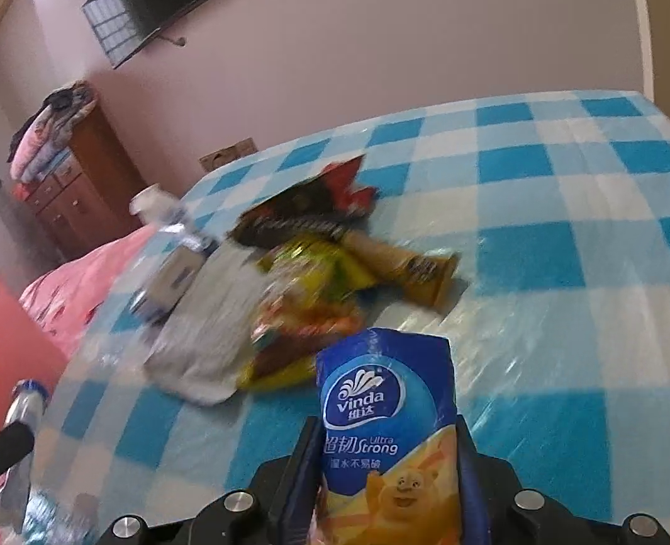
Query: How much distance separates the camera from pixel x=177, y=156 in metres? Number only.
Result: 1.87
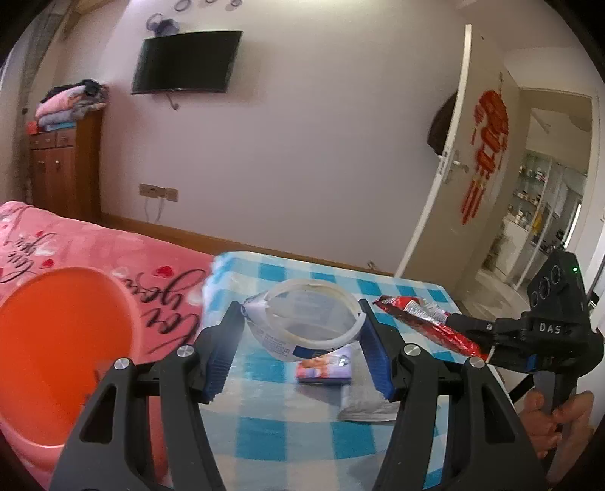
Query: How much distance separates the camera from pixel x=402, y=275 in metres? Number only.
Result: 1.25
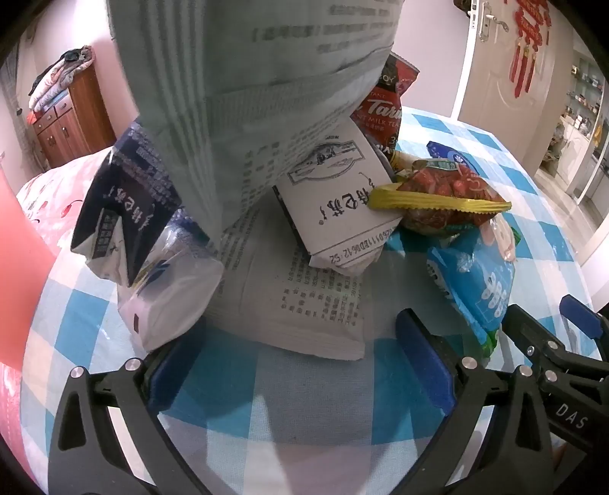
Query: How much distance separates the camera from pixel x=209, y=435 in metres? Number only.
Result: 0.08
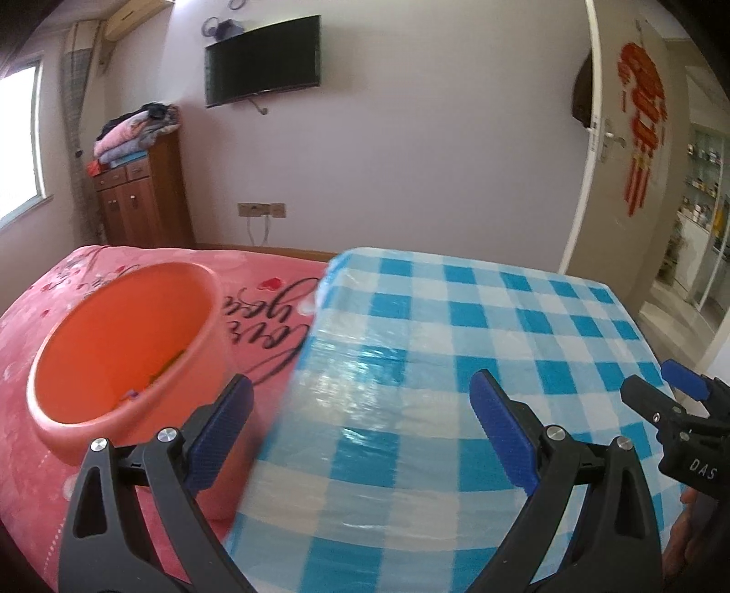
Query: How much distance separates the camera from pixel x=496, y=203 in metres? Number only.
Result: 1.30
